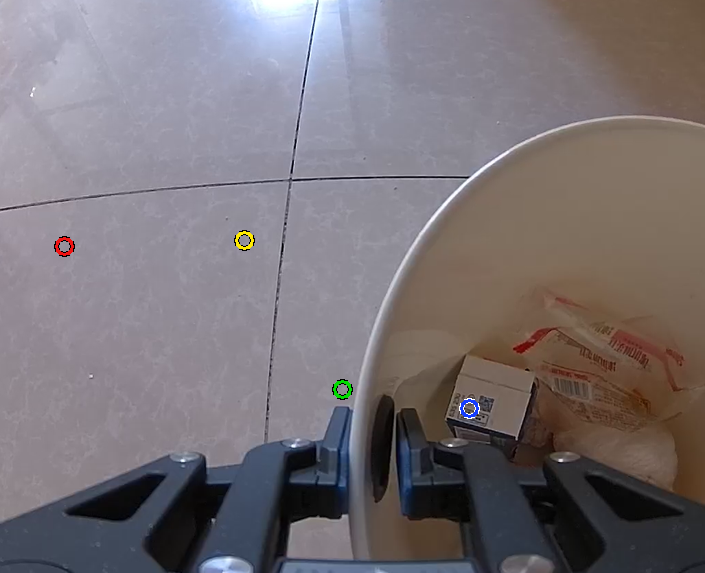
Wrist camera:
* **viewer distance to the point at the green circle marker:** 0.39 m.
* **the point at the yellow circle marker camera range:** 0.45 m.
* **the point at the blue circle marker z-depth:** 0.24 m.
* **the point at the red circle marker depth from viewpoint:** 0.47 m.
